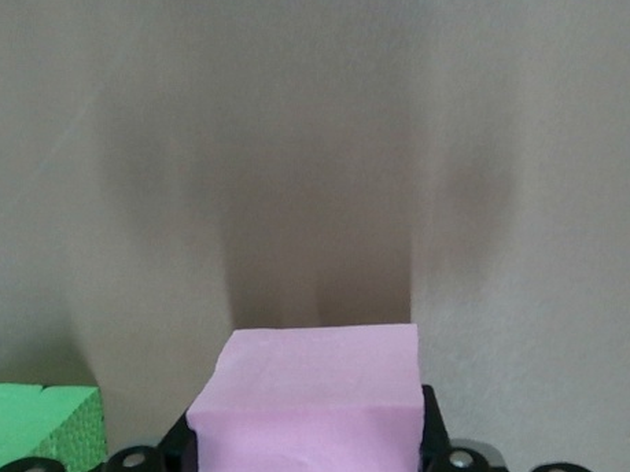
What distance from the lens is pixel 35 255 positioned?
8.31 inches

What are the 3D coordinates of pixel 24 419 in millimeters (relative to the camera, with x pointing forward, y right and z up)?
(199, -105, -66)

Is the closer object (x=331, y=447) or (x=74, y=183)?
(x=331, y=447)

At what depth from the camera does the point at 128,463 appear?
0.382 feet

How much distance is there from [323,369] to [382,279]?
5.4 cm

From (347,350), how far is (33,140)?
0.14 metres

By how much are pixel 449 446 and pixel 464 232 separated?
0.08 metres

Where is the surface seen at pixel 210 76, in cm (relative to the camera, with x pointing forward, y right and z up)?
(18.5, -3.6, 5.5)

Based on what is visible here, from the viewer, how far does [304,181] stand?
18.8cm

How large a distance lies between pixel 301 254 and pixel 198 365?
6.2cm

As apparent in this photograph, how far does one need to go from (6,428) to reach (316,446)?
128mm

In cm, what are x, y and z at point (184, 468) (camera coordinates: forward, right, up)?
(12.6, -3.0, -5.4)

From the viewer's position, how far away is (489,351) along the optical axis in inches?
7.51

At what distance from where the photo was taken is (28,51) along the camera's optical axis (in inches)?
7.63

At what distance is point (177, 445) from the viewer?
12.7 cm

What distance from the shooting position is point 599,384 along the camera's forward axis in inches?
7.36

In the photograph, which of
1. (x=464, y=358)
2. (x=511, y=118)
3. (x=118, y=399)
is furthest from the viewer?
(x=118, y=399)

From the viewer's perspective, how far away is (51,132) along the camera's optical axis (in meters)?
0.20

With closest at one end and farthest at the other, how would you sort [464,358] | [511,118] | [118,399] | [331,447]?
[331,447], [511,118], [464,358], [118,399]

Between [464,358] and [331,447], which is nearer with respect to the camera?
[331,447]

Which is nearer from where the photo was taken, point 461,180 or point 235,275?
point 461,180

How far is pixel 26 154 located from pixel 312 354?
132mm

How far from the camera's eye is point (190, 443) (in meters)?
0.13
